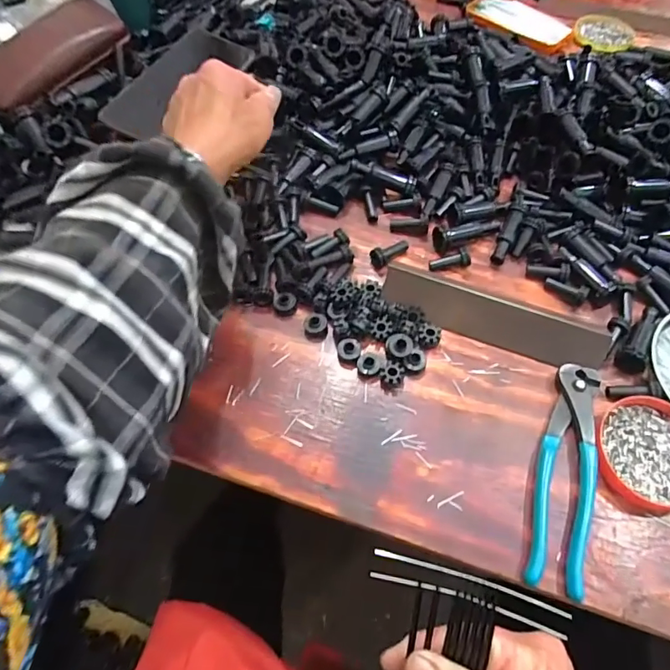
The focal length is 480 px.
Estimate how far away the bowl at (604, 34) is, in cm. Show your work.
Endpoints: (572, 33), (635, 33)
Physical span ≈ 9.0 cm
Span in the image = 635 − 572 = 63 px
Distance = focal length × physical span ÷ span in the image = 480 × 9.0 ÷ 63 = 68.6 cm
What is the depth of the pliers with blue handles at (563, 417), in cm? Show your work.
Endpoints: (590, 368), (567, 596)
Physical span ≈ 16.5 cm
Span in the image = √((590 − 567)² + (596 − 368)²) = 229 px
Distance = focal length × physical span ÷ span in the image = 480 × 16.5 ÷ 229 = 34.6 cm
